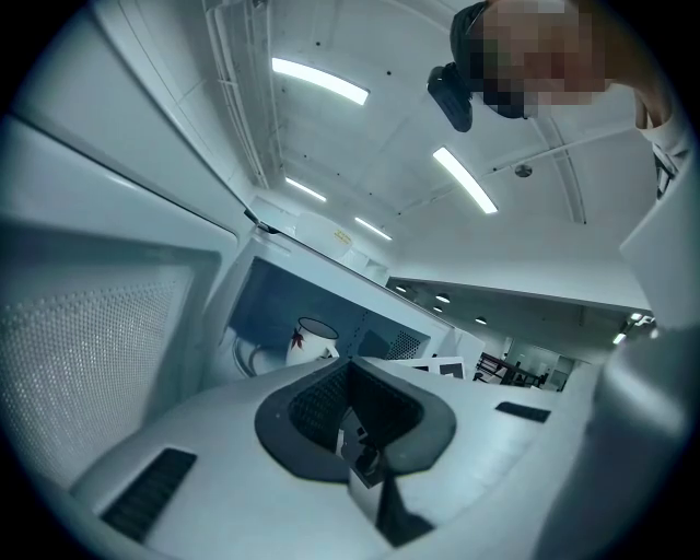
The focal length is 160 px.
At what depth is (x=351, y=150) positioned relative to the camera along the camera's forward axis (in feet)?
10.381

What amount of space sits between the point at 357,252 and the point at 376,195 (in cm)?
198.9

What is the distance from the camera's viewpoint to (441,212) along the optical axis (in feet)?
11.784

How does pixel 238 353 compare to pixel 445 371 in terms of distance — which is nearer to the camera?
pixel 445 371

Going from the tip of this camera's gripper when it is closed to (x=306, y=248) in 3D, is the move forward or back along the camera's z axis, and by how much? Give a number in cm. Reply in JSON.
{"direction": "forward", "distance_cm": 5.6}

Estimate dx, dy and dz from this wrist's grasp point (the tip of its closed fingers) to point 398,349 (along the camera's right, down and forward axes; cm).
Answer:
(8.4, 8.3, 18.6)

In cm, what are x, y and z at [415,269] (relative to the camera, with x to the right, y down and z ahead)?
(191.5, -26.6, 470.7)

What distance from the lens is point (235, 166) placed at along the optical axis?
122.61 inches

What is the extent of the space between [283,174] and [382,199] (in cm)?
339.7

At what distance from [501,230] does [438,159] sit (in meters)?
2.338

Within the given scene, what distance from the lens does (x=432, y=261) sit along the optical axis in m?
4.181

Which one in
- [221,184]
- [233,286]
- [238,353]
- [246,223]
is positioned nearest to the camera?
[221,184]

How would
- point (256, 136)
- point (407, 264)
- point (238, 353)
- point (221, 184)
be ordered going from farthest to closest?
point (407, 264), point (256, 136), point (238, 353), point (221, 184)

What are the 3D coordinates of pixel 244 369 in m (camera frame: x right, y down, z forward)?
(-0.164, 0.141, 0.211)

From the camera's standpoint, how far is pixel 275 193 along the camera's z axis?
16.231 ft

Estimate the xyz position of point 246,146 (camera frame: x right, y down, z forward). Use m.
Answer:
(-2.349, -3.006, 2.764)

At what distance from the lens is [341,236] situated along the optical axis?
0.749ft

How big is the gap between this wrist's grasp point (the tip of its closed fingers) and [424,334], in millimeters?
173

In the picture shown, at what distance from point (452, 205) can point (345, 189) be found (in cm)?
314.7

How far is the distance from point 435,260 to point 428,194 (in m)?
1.715

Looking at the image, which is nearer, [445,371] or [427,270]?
[445,371]

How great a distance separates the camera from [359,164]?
351.8cm

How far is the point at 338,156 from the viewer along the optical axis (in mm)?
3526

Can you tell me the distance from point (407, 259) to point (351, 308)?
5031 mm

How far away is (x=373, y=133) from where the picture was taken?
2.519 meters

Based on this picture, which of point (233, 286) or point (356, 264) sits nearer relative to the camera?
point (233, 286)

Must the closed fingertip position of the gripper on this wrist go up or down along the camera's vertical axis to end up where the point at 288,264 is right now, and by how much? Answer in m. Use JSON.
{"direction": "up", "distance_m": 0.068}
